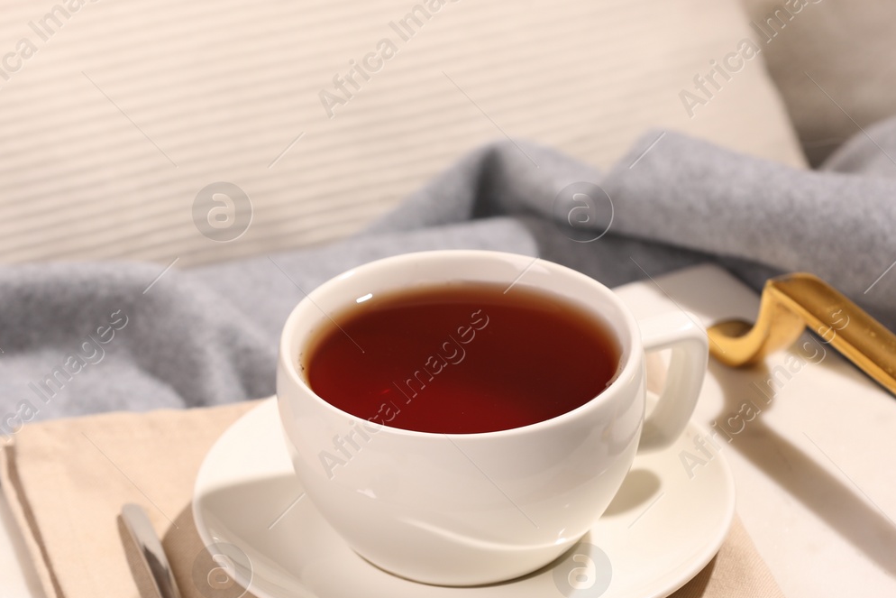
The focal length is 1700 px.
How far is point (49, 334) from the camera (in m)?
0.673
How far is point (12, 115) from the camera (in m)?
0.681
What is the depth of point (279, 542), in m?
0.492
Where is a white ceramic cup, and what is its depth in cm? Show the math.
Location: (480, 472)
Edges: (295, 469), (696, 394)
Size in the image = √((696 − 295)² + (469 − 394)²) = 408 px
Actual size ≈ 10.9 cm
Distance = focal length × actual size / size in the image = 1700 × 10.9 / 408 = 45.4 cm
